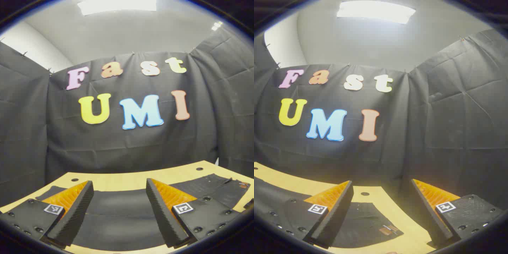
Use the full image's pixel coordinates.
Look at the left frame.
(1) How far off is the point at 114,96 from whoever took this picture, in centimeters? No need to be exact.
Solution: Somewhere near 108 centimeters.
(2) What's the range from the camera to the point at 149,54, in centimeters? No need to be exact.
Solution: It's roughly 113 centimeters from the lens.
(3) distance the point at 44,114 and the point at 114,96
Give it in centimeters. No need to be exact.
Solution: ~92 centimeters
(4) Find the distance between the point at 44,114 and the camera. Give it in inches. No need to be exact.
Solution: 45 inches or so.
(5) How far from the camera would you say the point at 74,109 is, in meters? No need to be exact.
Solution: It's 1.10 meters away.
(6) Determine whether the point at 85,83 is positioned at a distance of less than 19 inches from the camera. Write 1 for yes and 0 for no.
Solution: 0
